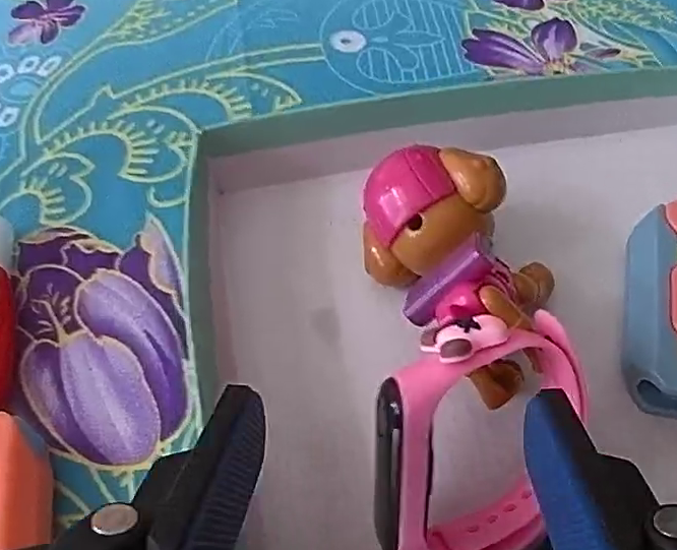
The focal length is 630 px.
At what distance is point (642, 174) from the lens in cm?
21.7

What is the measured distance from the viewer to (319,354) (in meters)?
0.183

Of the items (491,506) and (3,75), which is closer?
(491,506)

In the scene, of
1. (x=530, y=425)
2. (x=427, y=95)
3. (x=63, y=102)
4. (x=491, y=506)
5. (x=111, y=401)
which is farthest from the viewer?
(x=63, y=102)

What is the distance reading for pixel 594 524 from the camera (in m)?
0.077

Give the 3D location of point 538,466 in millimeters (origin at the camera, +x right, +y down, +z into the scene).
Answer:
(35, 35, 104)

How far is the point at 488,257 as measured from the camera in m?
0.154

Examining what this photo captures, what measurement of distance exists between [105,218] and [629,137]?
20.6 centimetres

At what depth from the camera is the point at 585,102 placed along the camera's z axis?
0.710ft

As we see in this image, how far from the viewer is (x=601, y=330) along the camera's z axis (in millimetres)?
183

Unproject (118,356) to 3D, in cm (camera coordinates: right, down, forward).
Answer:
(-7.0, 2.6, 18.8)

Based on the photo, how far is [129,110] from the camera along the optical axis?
0.791ft

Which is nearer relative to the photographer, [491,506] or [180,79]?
[491,506]

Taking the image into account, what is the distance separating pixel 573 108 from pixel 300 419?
0.150 meters

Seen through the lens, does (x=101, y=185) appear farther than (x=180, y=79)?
No

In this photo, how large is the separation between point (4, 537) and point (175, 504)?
0.093 metres

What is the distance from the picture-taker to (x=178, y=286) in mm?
201

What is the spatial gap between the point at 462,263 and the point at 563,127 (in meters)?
0.103

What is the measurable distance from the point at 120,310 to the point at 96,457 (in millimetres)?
50

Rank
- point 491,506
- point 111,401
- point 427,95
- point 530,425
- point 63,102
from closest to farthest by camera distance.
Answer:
1. point 530,425
2. point 491,506
3. point 111,401
4. point 427,95
5. point 63,102

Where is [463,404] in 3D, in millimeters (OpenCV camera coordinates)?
(35, 37, 173)

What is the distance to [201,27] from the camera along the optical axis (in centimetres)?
26.5

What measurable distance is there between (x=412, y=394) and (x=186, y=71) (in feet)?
0.602
